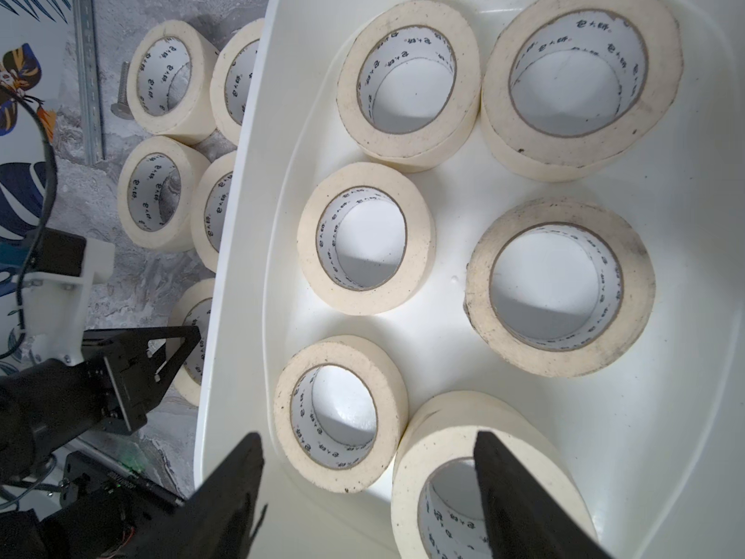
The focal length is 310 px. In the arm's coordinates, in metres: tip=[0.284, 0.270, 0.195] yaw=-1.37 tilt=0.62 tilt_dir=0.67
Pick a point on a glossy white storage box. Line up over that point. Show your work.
Glossy white storage box: pixel (713, 242)
Where the gripper would land: (438, 355)
Offset right in the image ≈ 0.178 m
Offset up in the image ≈ 0.080 m
Image right, in the arm's axes = (cos(yaw), sin(yaw)) = (cos(-1.37), sin(-1.37)) = (0.199, -0.980)
Image up, in the arm's axes = (-sin(yaw), cos(yaw)) = (0.980, 0.199)
Move = offset right × image right + offset up × image up = 0.178 × (0.199, -0.980) + 0.080 × (0.980, 0.199) = (0.114, -0.159) m
Goal = tip + move = (0.284, 0.270) + (0.114, -0.159) = (0.398, 0.111) m
Length of the move = √(0.114² + (-0.159)²) = 0.196 m
Lined up already (within 0.02 m)? 0.196 ≥ 0.02, so no
